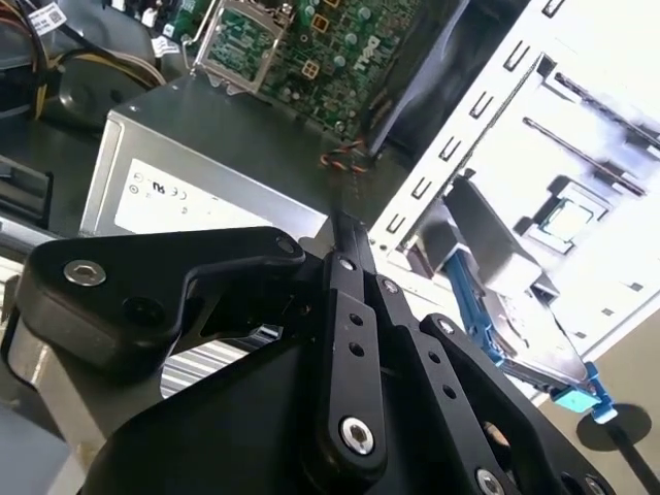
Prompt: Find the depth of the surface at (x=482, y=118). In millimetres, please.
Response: Approximately 177 mm

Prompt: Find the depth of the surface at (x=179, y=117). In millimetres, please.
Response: Approximately 226 mm

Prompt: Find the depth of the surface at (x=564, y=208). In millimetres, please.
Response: Approximately 366 mm

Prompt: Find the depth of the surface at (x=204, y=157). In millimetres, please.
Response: Approximately 204 mm

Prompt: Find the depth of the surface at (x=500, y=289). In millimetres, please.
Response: Approximately 259 mm

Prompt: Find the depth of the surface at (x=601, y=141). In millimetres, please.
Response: Approximately 344 mm

